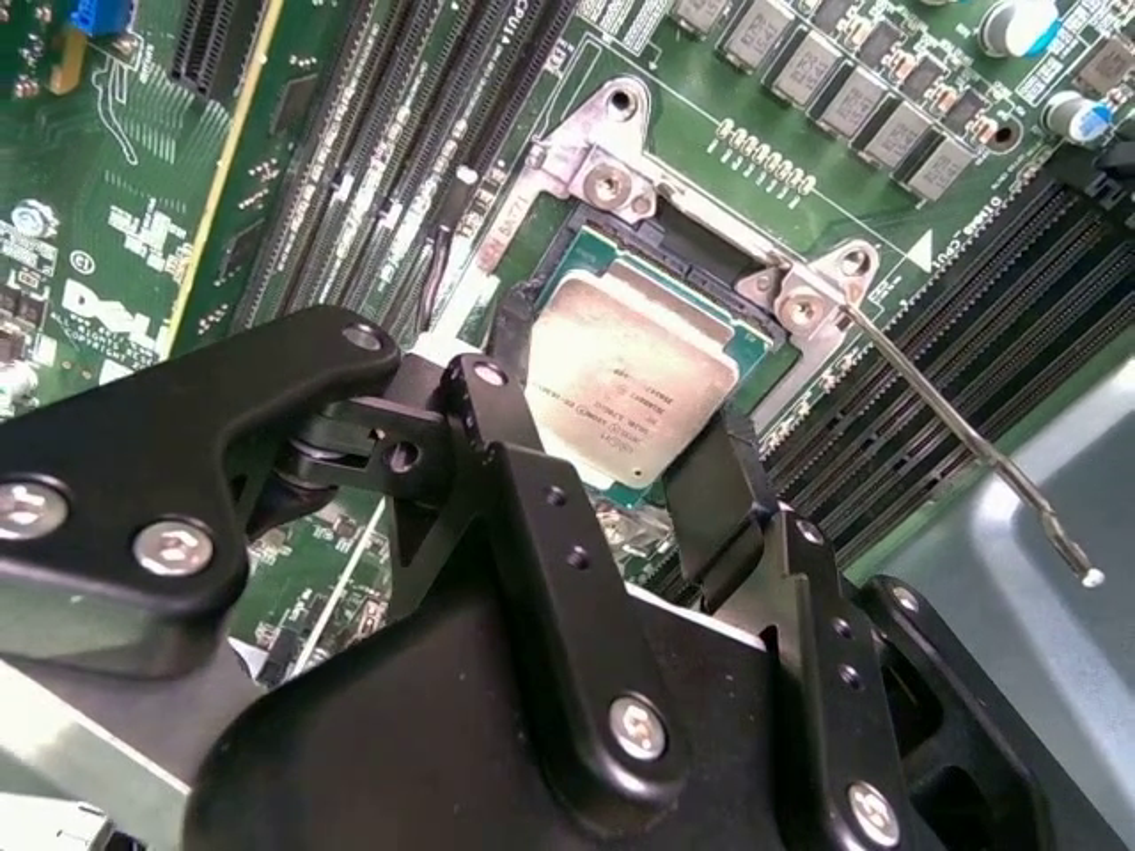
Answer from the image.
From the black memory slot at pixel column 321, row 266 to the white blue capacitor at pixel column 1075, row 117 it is 5.5 inches.
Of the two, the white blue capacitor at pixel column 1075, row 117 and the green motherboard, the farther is the green motherboard.
